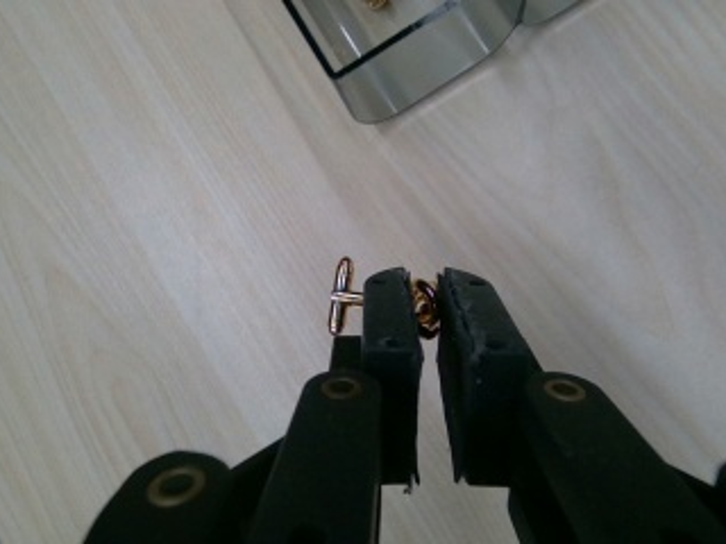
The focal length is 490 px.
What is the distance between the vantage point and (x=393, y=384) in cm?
7.6

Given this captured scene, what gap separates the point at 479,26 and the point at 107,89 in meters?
0.142

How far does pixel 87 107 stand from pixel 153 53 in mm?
34

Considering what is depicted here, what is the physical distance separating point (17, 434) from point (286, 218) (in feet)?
0.431

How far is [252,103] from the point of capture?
18.2 centimetres

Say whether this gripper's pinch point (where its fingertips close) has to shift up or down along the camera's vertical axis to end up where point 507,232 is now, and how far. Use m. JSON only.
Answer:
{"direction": "up", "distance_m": 0.022}

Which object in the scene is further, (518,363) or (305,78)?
(305,78)

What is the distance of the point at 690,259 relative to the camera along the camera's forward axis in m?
0.153

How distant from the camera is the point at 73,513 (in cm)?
18.0

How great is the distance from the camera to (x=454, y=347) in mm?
83

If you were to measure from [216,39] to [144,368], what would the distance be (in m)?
0.125

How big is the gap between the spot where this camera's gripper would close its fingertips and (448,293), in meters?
0.019

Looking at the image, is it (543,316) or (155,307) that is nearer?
(543,316)

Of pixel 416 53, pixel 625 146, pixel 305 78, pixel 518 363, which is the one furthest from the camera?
pixel 305 78

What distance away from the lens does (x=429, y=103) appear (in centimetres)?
17.1

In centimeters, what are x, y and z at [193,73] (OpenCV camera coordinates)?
(-6.4, -7.5, 18.7)

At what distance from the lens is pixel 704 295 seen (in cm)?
15.1

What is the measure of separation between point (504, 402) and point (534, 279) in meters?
0.095

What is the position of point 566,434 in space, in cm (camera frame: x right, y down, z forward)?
(2.5, 2.0, 6.0)

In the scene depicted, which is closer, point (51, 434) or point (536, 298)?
point (536, 298)

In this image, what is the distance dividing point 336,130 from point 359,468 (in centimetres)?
14.0

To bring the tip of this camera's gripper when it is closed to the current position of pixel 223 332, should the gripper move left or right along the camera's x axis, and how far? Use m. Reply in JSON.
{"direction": "left", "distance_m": 0.061}

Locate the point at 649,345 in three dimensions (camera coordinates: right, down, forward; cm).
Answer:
(9.1, 2.3, 15.3)

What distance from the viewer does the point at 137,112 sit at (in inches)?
7.45

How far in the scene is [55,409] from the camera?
0.605ft

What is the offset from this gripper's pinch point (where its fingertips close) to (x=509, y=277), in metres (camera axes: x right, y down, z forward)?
(0.037, -0.007, 0.049)

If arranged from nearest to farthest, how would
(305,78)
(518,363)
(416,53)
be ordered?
(518,363) < (416,53) < (305,78)
